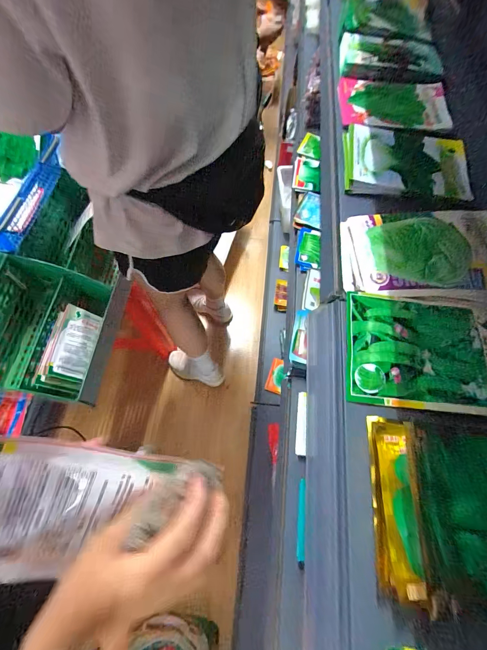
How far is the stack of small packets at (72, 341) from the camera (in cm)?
73.5
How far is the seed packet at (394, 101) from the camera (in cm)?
53.2
